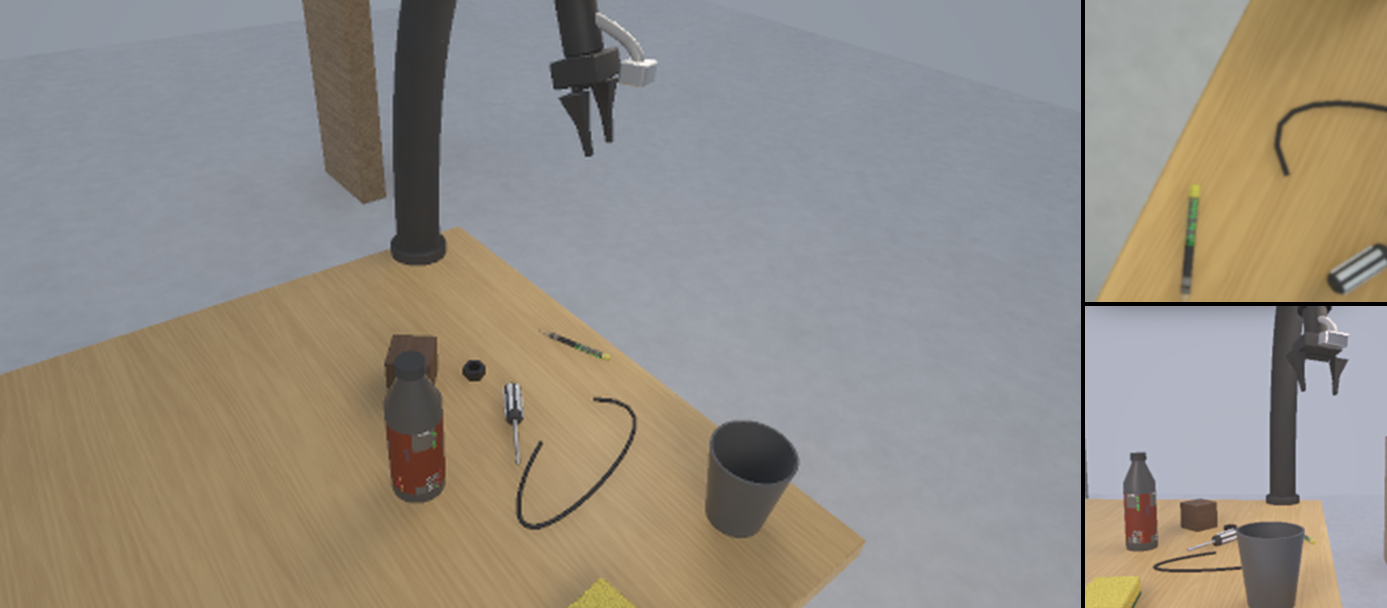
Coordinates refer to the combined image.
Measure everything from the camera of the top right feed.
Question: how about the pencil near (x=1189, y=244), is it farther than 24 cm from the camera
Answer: Yes

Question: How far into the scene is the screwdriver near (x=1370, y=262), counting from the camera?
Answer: 36.8 cm

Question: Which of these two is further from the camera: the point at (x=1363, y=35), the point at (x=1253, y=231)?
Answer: The point at (x=1363, y=35)

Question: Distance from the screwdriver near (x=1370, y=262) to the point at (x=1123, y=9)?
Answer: 97.5 cm

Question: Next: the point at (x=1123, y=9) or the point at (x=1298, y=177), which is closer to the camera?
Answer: The point at (x=1298, y=177)

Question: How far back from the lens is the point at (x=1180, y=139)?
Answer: 36.5 cm

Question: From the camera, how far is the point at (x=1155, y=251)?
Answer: 34.3 cm

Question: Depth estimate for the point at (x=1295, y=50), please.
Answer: 40.4 cm

